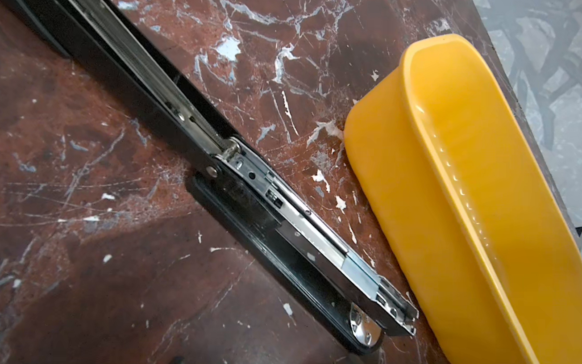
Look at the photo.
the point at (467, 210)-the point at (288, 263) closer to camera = point at (288, 263)
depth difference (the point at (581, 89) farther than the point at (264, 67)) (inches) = 13.9
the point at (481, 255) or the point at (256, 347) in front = point at (256, 347)
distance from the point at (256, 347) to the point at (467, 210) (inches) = 10.4
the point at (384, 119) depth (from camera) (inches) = 7.9
